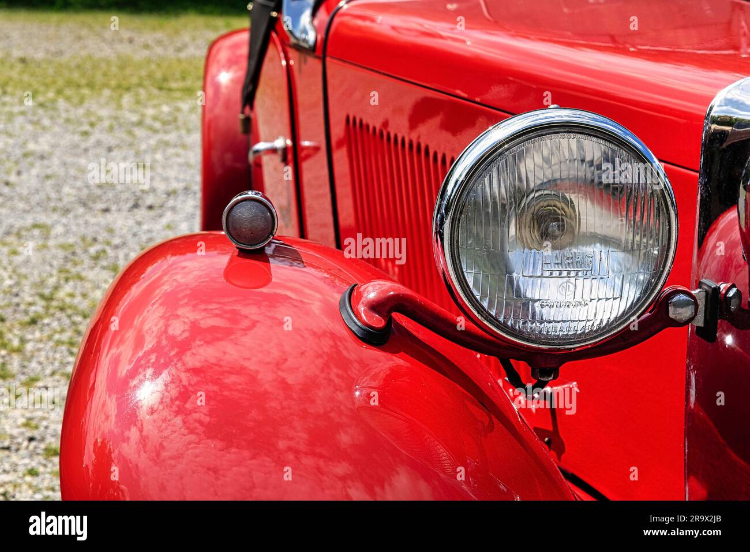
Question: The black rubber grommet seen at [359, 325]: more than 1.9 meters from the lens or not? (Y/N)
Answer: N.

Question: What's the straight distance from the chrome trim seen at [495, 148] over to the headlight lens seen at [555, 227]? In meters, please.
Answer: It comes to 0.086 meters.

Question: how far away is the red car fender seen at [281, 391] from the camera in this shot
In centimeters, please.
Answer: Around 100.2 centimeters.

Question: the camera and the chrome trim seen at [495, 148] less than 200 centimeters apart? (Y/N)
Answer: Y.

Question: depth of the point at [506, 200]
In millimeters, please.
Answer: Roughly 988 millimeters.

